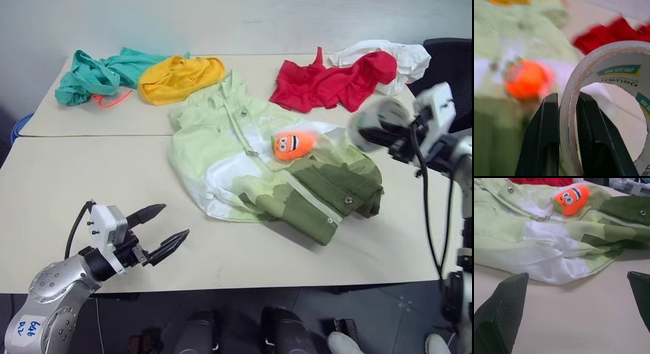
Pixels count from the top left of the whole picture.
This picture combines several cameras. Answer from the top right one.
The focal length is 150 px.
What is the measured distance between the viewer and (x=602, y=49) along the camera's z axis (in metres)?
0.083

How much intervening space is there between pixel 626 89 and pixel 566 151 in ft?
0.247

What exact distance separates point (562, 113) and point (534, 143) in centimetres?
2.0

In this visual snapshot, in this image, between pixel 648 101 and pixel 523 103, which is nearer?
pixel 648 101

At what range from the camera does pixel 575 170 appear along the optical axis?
6.4 centimetres

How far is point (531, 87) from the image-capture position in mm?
205

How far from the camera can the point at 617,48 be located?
0.082 m

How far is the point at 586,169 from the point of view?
0.064 meters

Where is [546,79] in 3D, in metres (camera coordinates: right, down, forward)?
(-0.023, -0.012, 0.212)

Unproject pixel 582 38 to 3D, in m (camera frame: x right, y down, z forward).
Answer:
(0.049, -0.119, 0.349)

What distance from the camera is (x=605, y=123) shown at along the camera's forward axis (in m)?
0.066

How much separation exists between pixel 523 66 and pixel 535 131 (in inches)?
6.60

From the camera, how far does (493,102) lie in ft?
0.668

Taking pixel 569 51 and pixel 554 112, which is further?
pixel 569 51

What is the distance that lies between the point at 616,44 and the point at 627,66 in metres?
0.021

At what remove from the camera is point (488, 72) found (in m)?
0.235

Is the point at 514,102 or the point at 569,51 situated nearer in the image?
the point at 514,102

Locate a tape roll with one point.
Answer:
(614, 110)
